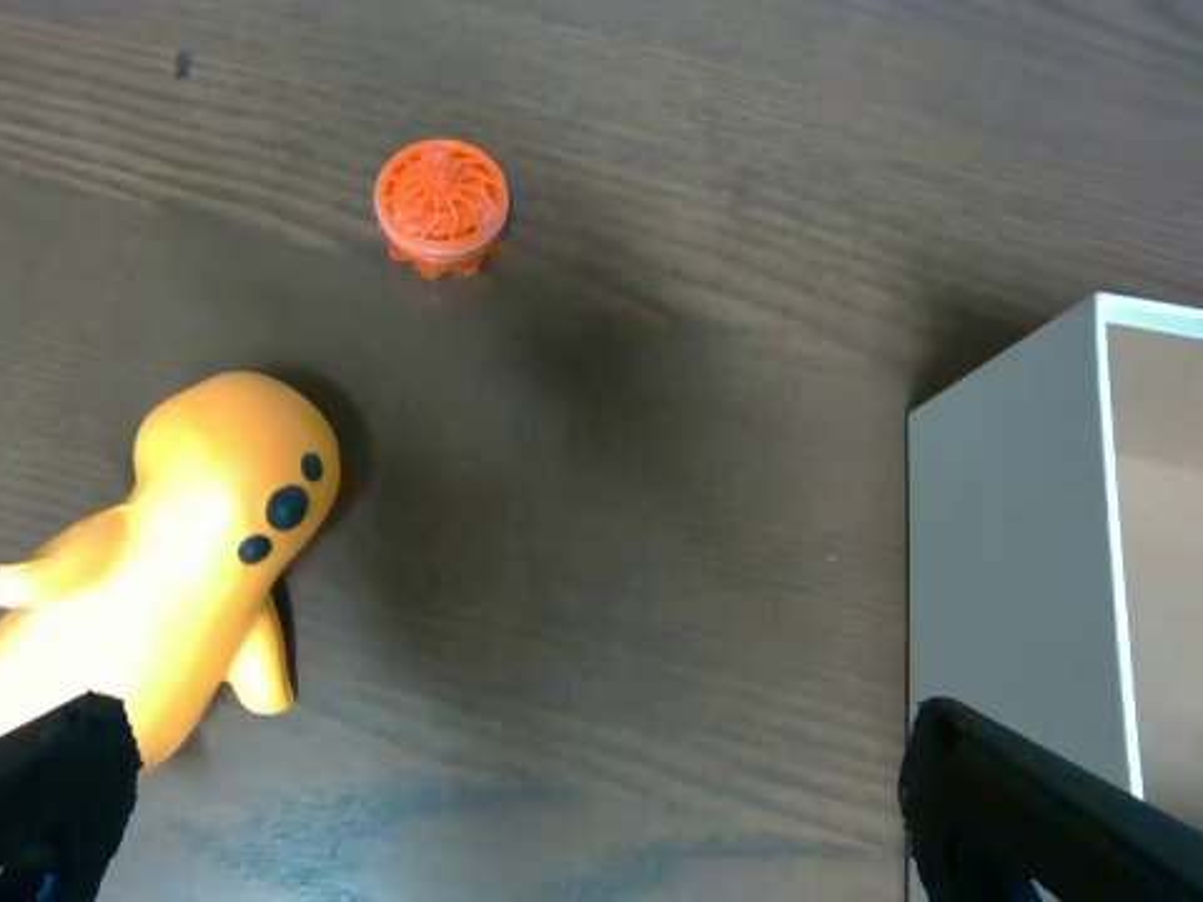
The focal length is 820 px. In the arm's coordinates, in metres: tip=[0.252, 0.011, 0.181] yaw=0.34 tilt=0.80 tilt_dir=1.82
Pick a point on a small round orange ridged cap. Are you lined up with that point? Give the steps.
Small round orange ridged cap: at (442, 199)
Spot straight below the gripper: (451, 737)
Offset right in the picture ≈ -0.011 m
Offset up in the picture ≈ 0.195 m
Picture right, in the arm's axes = (cos(yaw), sin(yaw)) = (cos(0.34), sin(0.34)) = (0.943, 0.333)
Picture up, in the arm's axes = (-sin(yaw), cos(yaw)) = (-0.333, 0.943)
Move = offset right × picture right + offset up × picture up = -0.011 × (0.943, 0.333) + 0.195 × (-0.333, 0.943) = (-0.075, 0.180) m
New position = tip + move = (0.252, 0.011) + (-0.075, 0.180) = (0.177, 0.191) m
Distance to move = √((-0.075)² + 0.180²) = 0.195 m
Lined up (within 0.02 m)? 0.195 ≥ 0.02, so no
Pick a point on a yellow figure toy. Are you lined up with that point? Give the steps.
Yellow figure toy: at (141, 622)
Spot straight below the gripper: (451, 737)
Offset right in the picture ≈ -0.088 m
Offset up in the picture ≈ 0.029 m
Picture right, in the arm's axes = (cos(yaw), sin(yaw)) = (cos(0.34), sin(0.34)) = (0.943, 0.333)
Picture up, in the arm's axes = (-sin(yaw), cos(yaw)) = (-0.333, 0.943)
Move = offset right × picture right + offset up × picture up = -0.088 × (0.943, 0.333) + 0.029 × (-0.333, 0.943) = (-0.093, -0.002) m
New position = tip + move = (0.252, 0.011) + (-0.093, -0.002) = (0.159, 0.009) m
Distance to move = √((-0.093)² + (-0.002)²) = 0.093 m
Lined up (within 0.02 m)? 0.093 ≥ 0.02, so no
